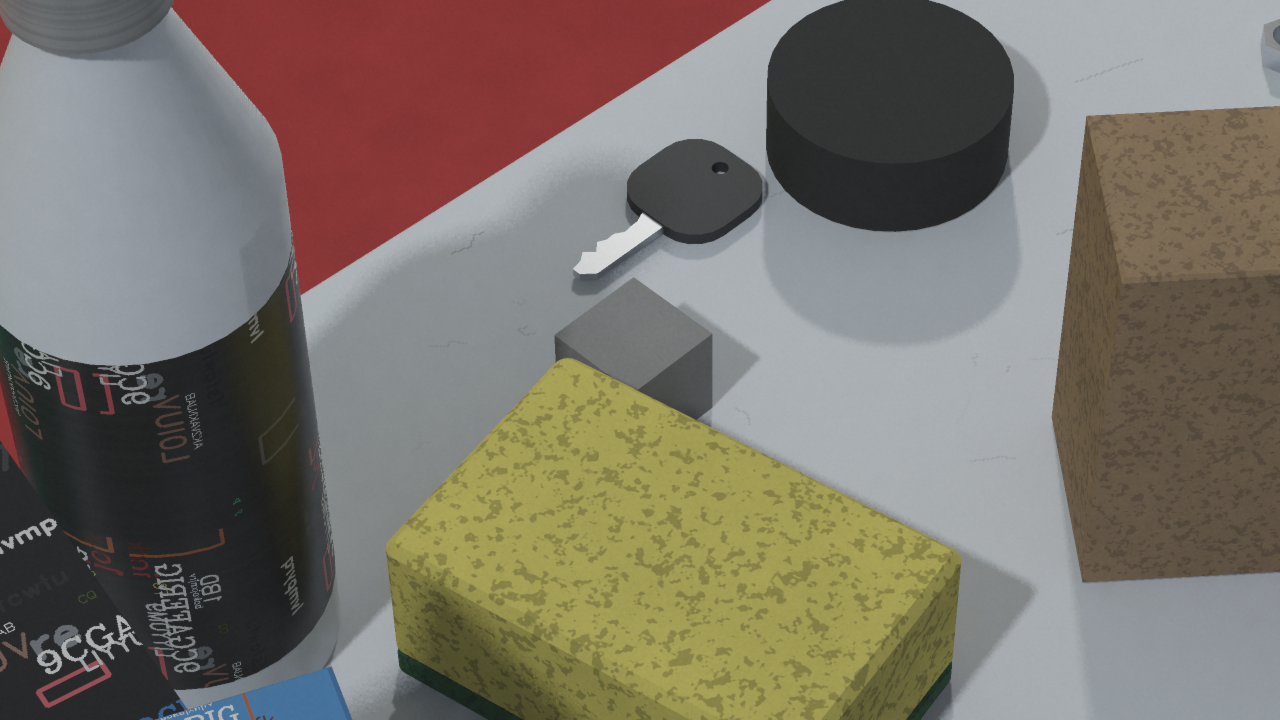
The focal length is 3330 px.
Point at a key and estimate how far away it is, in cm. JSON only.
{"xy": [680, 202], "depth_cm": 76.8}
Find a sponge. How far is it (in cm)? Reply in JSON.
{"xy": [661, 576], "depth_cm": 64.6}
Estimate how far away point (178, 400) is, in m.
0.600
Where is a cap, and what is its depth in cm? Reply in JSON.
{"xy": [888, 113], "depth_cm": 75.9}
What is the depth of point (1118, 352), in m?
0.642
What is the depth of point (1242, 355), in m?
0.644
